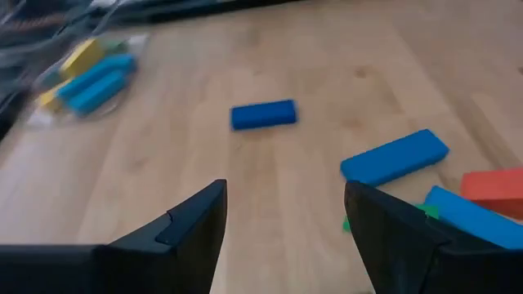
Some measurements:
Operator: how far is the long blue block located at x=395, y=155 away from the gripper tips
(Unit: centimeters)
Robot: 16.2cm away.
